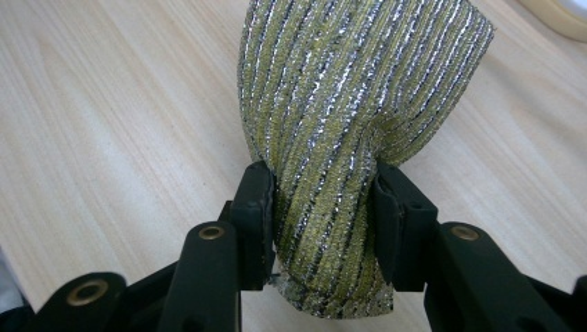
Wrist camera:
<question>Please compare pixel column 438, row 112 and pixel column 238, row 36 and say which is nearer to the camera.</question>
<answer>Pixel column 438, row 112</answer>
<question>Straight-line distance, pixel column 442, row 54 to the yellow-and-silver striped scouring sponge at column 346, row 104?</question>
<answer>33 mm</answer>
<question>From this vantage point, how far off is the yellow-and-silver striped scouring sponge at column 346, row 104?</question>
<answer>82 mm</answer>
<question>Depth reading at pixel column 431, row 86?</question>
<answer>88 mm</answer>
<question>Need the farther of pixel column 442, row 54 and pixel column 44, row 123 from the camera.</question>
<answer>Pixel column 44, row 123</answer>
